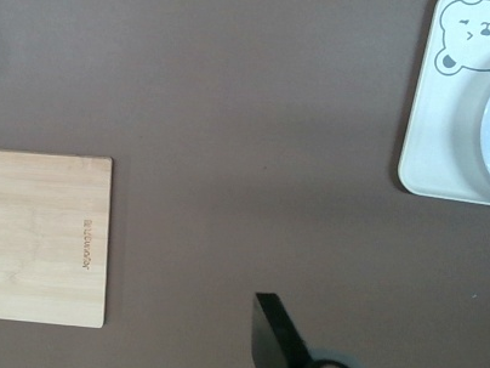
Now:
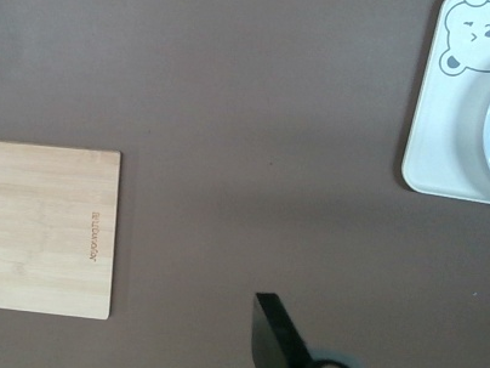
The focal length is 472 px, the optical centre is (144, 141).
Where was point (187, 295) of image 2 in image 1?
[182, 302]
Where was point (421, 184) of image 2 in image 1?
[418, 185]
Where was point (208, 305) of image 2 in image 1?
[203, 311]
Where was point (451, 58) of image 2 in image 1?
[447, 58]
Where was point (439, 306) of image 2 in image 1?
[438, 309]
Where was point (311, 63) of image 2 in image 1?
[304, 65]
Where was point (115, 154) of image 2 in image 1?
[106, 161]
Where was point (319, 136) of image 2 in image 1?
[314, 139]
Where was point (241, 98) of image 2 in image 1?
[234, 102]
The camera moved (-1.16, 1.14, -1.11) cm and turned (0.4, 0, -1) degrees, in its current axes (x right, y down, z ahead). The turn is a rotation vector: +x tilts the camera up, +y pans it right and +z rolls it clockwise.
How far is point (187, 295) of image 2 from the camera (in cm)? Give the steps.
Same point in image 1: (182, 302)
Lens distortion: small
Without the rotation = (182, 302) rotated by (-0.4, 0, 1) degrees = (179, 306)
Parallax in y = 306 - 295 = 11 px
Pixels from centre = 306 - 141 = 165 px
Depth = (focal length × move down - pixels from centre × move ahead) / parallax = (472 × 1.14 - 165 × (-1.11)) / 11 = (538.08 - (-183.15)) / 11 = 721.23 / 11 = 65.6 cm
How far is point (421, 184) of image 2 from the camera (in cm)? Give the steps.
Same point in image 1: (418, 185)
Lens distortion: small
Without the rotation = (418, 185) rotated by (-0.4, 0, 1) degrees = (417, 193)
Parallax in y = 193 - 184 = 9 px, too small to triangulate
Estimated depth ≈ 61.4 cm
